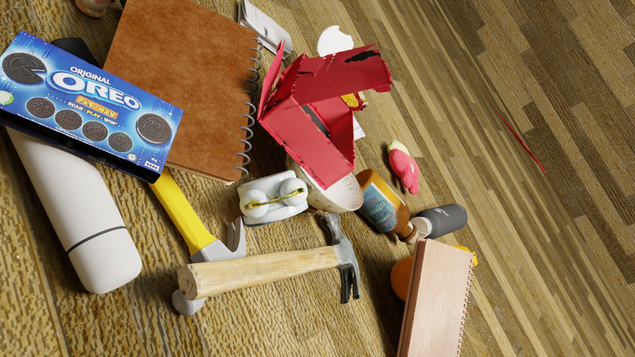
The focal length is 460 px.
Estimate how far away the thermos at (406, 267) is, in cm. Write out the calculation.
Edge pixels: (394, 291), (474, 252)
True span parallel to the image plane: about 16.2 cm
Apparent span = sqrt((474 - 394)^2 + (291 - 252)^2) = 89 px
Distance = focal length * true span / apparent span = 460 * 16.2 / 89 = 83.7 cm
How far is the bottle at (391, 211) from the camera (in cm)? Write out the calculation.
Edge pixels: (356, 176), (416, 240)
True span parallel to the image plane: about 15.5 cm
Apparent span = sqrt((416 - 356)^2 + (240 - 176)^2) = 88 px
Distance = focal length * true span / apparent span = 460 * 15.5 / 88 = 81.0 cm
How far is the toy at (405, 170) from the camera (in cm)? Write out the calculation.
Edge pixels: (388, 143), (418, 190)
True span parallel to the image plane: about 12.0 cm
Apparent span = sqrt((418 - 388)^2 + (190 - 143)^2) = 56 px
Distance = focal length * true span / apparent span = 460 * 12.0 / 56 = 98.6 cm
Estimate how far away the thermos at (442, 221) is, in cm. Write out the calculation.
Edge pixels: (416, 231), (466, 211)
True span parallel to the image plane: about 11.1 cm
Apparent span = sqrt((466 - 416)^2 + (231 - 211)^2) = 54 px
Distance = focal length * true span / apparent span = 460 * 11.1 / 54 = 94.6 cm
